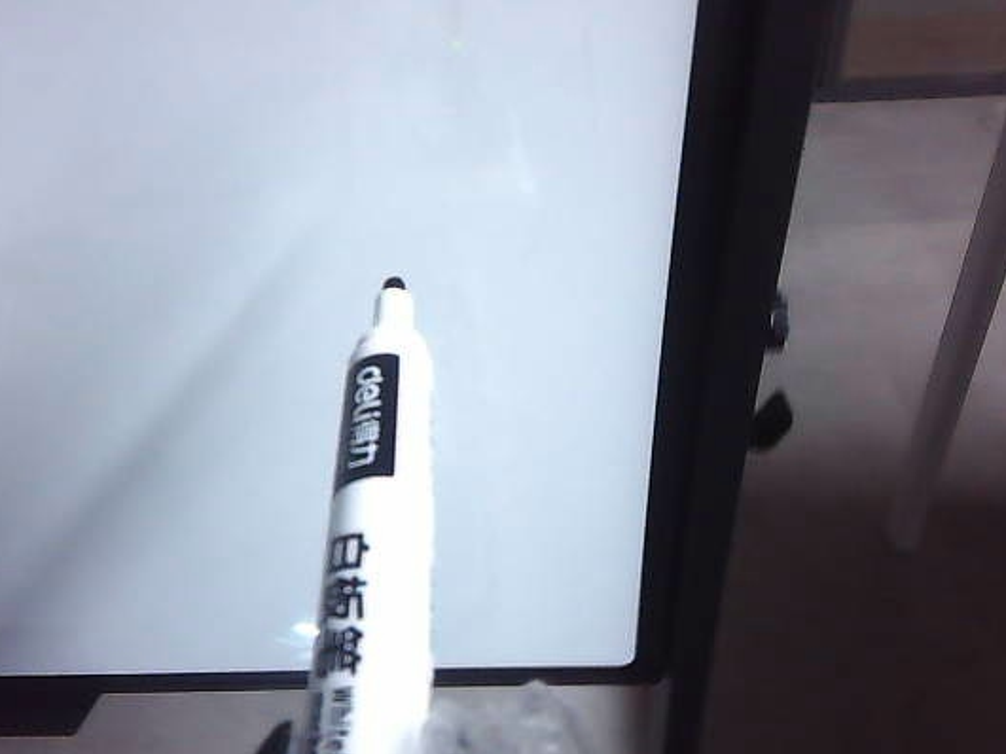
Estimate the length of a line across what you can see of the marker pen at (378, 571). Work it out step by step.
Real span ≈ 1.4 cm
Opposite edges: (324, 565), (429, 578)
Span in the image = √((429 - 324)² + (578 - 565)²) = 106 px
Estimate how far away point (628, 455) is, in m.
0.401
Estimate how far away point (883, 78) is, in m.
2.792
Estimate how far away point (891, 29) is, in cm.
269.5
